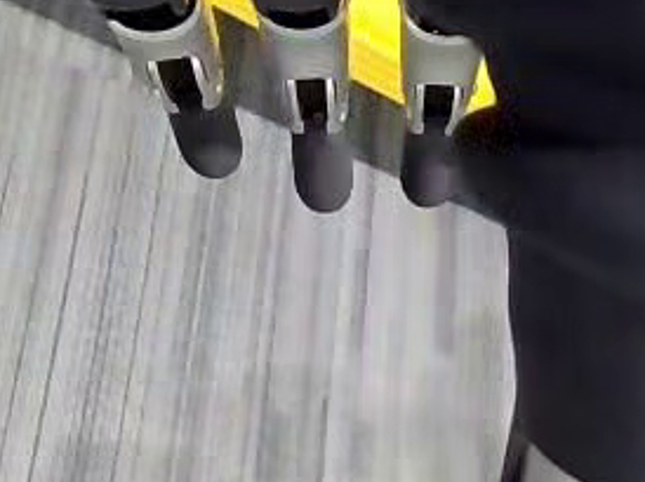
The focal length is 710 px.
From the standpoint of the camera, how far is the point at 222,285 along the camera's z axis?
2.290 feet

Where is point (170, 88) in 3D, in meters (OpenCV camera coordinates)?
(-0.032, -0.033, 0.167)

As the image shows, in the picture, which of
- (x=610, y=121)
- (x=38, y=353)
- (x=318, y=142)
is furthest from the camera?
(x=38, y=353)

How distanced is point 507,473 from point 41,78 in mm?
649

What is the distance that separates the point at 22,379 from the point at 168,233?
169 millimetres

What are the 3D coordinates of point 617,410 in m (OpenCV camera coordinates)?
(0.035, 0.020, 0.079)

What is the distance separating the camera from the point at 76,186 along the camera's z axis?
0.663m

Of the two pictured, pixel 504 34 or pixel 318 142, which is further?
pixel 318 142

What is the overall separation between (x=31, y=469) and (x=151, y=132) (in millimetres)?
306

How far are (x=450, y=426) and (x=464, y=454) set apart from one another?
0.036 m

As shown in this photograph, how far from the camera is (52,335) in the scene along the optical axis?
24.54 inches

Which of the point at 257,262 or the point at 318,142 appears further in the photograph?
the point at 257,262

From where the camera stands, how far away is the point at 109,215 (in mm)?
669

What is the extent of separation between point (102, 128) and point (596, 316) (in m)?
0.657

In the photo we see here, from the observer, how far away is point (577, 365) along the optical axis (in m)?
0.081

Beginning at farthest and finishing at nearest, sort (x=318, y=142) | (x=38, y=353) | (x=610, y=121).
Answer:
(x=38, y=353) > (x=318, y=142) > (x=610, y=121)

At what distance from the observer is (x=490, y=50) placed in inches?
2.90

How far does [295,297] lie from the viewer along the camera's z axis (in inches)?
28.78

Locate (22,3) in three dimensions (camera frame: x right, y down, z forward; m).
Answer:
(-0.249, -0.200, 0.689)

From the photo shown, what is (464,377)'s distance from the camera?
800mm

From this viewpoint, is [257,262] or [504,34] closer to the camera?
[504,34]

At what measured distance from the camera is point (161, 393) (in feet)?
2.129

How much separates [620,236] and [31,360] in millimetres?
610
